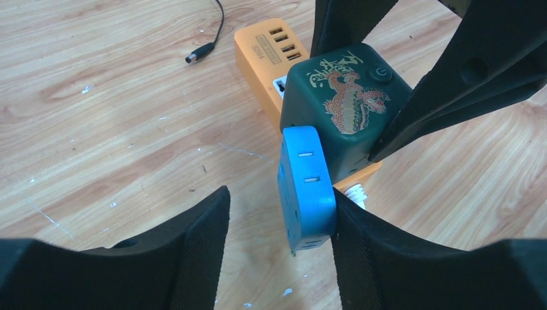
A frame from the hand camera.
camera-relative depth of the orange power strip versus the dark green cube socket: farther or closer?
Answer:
farther
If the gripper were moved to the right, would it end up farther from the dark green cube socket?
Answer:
no
